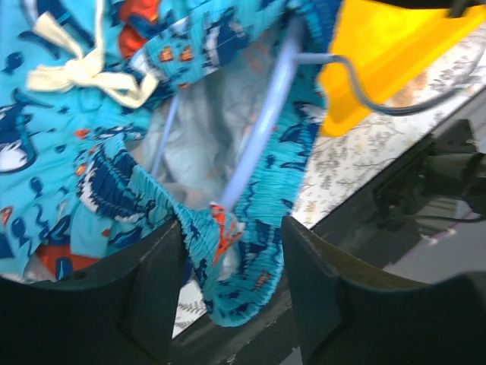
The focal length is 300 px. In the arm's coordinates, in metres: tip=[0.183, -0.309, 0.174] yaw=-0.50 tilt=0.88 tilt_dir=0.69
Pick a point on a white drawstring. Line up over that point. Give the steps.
White drawstring: pixel (81, 71)
Spot straight below the gripper: (171, 191)
Error right in the image ≈ -0.072 m
Error up in the image ≈ 0.090 m
Image right, in the arm's axes = (cos(yaw), sin(yaw)) = (cos(-0.50), sin(-0.50)) = (0.878, -0.479)
Image up, in the arm's axes = (-sin(yaw), cos(yaw)) = (0.479, 0.878)
Move = error right × image right + error up × image up = -0.072 × (0.878, -0.479) + 0.090 × (0.479, 0.878) = (-0.020, 0.114) m
Goal = tip + move = (0.183, -0.309) + (-0.020, 0.114) = (0.163, -0.195) m
Distance to move = √((-0.020)² + 0.114²) = 0.116 m
Lined up already (within 0.02 m)? 0.116 ≥ 0.02, so no
